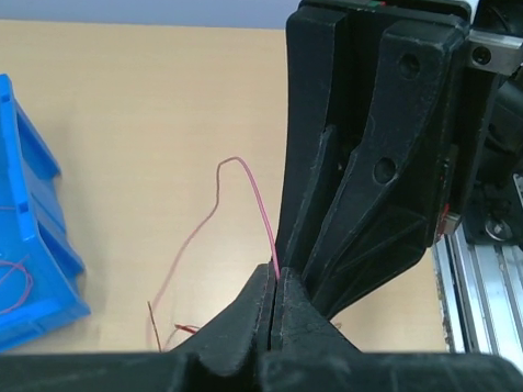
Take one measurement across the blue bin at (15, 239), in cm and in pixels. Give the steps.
Real size ≈ 23.0 cm
Endpoints: (15, 99), (15, 345)
Apparent size = 345 - 99 = 246 px
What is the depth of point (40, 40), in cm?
61.3
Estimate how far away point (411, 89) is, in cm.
12.9
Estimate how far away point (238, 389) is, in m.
0.049
